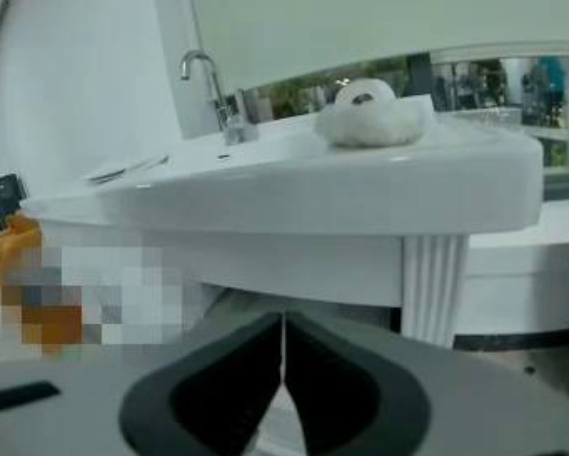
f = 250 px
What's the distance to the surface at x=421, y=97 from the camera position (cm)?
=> 47.3 cm
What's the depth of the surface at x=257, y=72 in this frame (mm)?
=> 764 mm
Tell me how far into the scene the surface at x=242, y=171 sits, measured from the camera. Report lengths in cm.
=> 16.0 cm
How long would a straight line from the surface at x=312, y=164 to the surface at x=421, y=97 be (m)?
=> 0.510 m
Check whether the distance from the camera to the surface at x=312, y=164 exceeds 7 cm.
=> yes
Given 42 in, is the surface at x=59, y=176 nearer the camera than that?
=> no
